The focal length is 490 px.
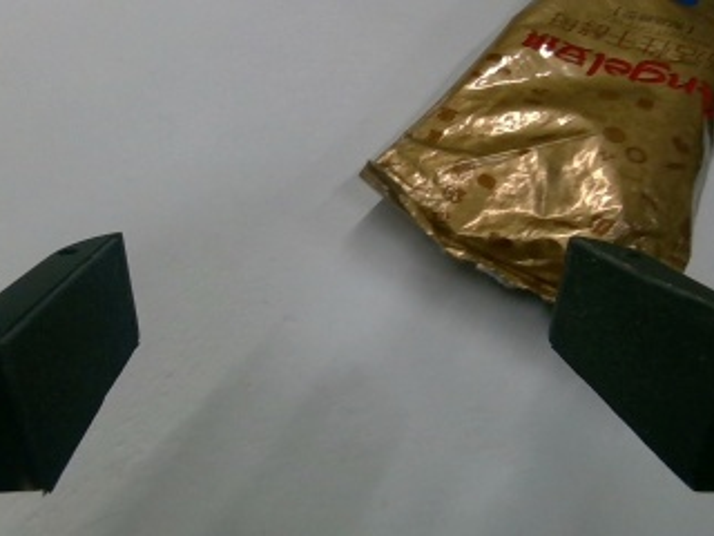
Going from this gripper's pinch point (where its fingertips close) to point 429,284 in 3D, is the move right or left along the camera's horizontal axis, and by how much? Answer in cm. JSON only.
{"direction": "right", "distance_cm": 2.3}

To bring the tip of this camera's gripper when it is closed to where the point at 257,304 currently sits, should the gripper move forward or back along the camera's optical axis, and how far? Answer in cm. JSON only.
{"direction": "forward", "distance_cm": 3.3}

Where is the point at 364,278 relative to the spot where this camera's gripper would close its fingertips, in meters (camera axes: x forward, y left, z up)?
(0.041, -0.003, -0.001)

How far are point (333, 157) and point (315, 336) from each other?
7.2 centimetres

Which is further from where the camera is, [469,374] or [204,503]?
[469,374]

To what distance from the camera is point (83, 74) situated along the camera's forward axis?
194 millimetres

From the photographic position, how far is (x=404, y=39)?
0.723ft

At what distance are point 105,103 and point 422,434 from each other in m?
0.171

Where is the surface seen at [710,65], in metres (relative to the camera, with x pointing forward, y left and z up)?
(0.161, -0.109, 0.063)

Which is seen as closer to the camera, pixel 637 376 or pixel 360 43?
pixel 637 376

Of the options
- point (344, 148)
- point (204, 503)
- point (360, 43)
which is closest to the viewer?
point (204, 503)

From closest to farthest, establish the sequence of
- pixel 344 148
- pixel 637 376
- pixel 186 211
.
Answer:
pixel 637 376 → pixel 186 211 → pixel 344 148

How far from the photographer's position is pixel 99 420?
12.2 cm

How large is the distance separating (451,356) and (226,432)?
66mm

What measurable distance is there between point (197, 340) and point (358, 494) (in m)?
0.060

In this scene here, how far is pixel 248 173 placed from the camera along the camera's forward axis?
17.2cm

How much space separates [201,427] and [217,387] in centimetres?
1.1

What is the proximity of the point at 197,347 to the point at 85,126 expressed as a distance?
10.7 centimetres

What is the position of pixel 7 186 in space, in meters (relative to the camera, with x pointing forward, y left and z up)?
(0.160, 0.124, 0.029)

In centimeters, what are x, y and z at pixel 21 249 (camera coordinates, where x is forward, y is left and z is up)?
(14.7, 10.9, 0.6)

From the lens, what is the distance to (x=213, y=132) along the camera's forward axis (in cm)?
18.1

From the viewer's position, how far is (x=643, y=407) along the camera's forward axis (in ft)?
0.267

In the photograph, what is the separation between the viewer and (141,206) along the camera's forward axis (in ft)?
0.526

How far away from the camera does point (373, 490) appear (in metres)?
0.121

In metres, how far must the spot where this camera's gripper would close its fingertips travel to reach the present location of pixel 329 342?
0.035

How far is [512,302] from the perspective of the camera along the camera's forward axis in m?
0.153

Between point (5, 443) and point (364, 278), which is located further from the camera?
point (364, 278)
